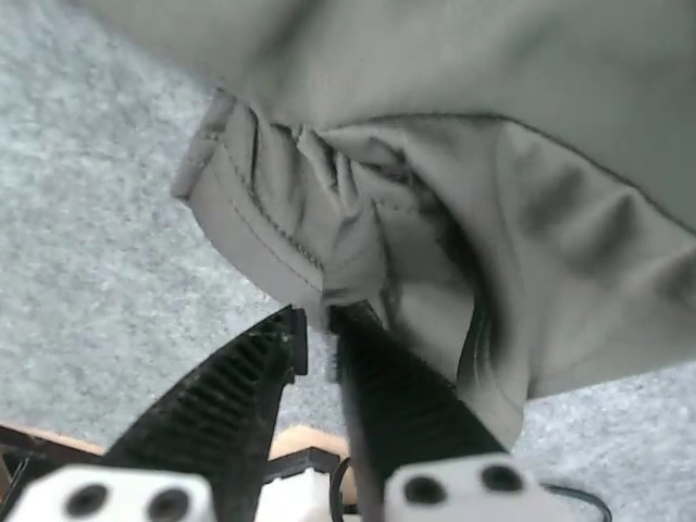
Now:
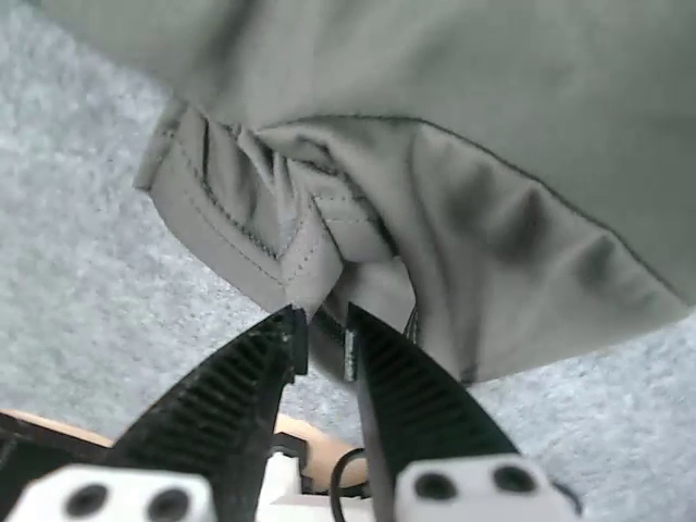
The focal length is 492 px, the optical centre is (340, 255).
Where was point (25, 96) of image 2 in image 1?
[48, 96]
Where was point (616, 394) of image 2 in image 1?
[672, 407]
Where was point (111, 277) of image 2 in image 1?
[139, 291]
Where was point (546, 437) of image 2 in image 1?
[594, 451]
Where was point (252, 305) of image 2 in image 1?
hidden
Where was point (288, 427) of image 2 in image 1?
[322, 443]
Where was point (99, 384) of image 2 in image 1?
[121, 400]
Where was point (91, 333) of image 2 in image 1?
[116, 349]
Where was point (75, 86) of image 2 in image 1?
[105, 85]
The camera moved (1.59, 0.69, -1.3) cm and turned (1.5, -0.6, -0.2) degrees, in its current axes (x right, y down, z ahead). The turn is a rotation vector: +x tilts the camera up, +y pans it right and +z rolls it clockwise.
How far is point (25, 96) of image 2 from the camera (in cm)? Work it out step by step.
Same point in image 1: (48, 96)
Lens distortion: small
With the camera's turn undone = (48, 96) rotated by (-1.5, 0.6, 0.2) degrees = (58, 110)
Parallax in x = 58 - 25 = 33 px
Pixels from centre = 58 - 340 = -282 px
Depth = (focal length · move right - pixels from centre · move ahead) / parallax = (492 · 1.59 - (-282) · (-1.3)) / 33 = (782.28 - 366.6) / 33 = 415.68 / 33 = 12.6 cm
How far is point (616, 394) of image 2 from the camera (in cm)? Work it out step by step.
Same point in image 1: (672, 407)
Lens distortion: small
With the camera's turn undone = (672, 407) rotated by (-1.5, 0.6, 0.2) degrees = (682, 424)
Parallax in x = 682 - 616 = 66 px
Pixels from centre = 682 - 340 = 342 px
Depth = (focal length · move right - pixels from centre · move ahead) / parallax = (492 · 1.59 - 342 · (-1.3)) / 66 = (782.28 - (-444.6)) / 66 = 1226.88 / 66 = 18.6 cm
